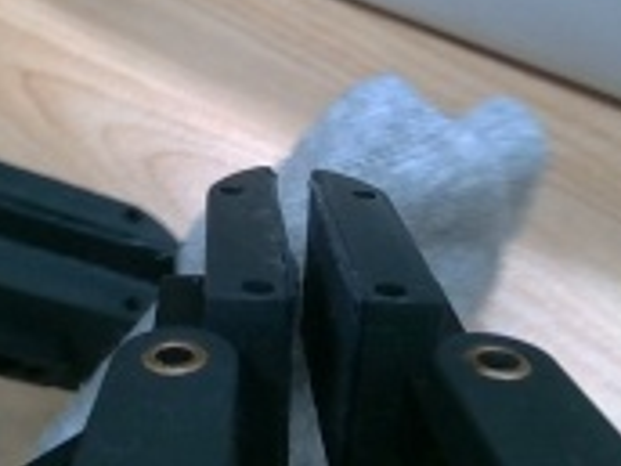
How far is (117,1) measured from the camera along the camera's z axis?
0.689ft

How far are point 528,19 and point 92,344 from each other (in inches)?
4.74

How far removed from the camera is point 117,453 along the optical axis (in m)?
0.054

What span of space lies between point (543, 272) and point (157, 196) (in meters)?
0.082

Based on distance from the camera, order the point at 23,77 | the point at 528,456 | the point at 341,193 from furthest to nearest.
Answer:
the point at 23,77 → the point at 341,193 → the point at 528,456

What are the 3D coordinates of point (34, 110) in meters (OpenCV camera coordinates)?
(-0.068, -0.030, 0.187)

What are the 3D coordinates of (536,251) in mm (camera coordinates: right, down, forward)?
(45, 3, 164)

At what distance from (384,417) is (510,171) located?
0.154 feet

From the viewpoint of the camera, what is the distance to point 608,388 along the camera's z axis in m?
0.148

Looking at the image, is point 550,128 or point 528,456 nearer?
point 528,456

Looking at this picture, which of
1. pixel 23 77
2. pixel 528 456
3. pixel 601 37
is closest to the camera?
pixel 528 456

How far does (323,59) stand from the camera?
196 millimetres

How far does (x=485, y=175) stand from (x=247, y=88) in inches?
3.83

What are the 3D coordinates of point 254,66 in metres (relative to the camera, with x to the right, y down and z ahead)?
(-0.014, -0.042, 0.195)

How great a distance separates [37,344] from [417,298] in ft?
0.227

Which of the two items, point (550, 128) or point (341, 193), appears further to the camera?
point (550, 128)

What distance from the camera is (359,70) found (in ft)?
0.636

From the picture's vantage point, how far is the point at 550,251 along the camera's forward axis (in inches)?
6.47

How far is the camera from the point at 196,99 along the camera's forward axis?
189mm

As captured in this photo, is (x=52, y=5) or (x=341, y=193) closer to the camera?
(x=341, y=193)

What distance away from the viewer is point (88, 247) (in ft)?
0.415

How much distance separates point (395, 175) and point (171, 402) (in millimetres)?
51

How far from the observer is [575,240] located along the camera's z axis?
0.166m
